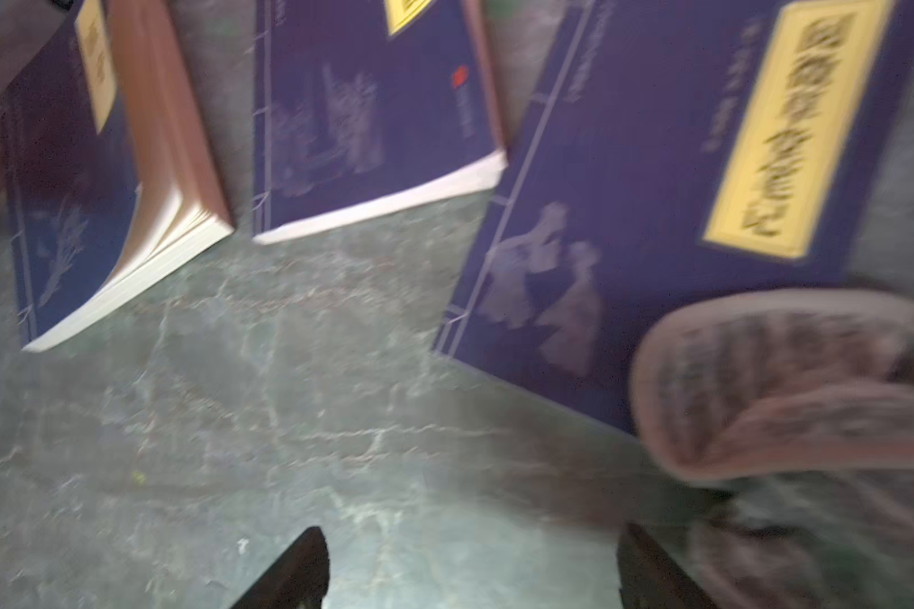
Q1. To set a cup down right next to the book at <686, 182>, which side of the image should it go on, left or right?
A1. Right.

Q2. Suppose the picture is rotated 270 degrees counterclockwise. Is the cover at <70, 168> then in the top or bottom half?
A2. Top.

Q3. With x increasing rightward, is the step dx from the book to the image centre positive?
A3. No.

